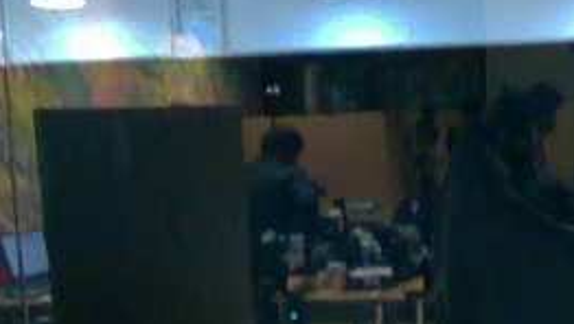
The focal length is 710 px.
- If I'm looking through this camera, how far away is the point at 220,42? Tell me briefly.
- It's 0.896m away.
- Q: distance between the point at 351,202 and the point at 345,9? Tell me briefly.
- 0.237m
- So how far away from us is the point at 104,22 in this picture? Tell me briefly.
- Somewhere near 0.925m.
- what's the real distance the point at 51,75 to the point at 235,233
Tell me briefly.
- Close to 0.299m.
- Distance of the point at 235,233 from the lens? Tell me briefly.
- Around 0.907m.
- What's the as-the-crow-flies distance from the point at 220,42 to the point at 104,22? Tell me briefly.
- About 0.146m.
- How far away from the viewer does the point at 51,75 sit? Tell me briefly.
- Roughly 0.944m.
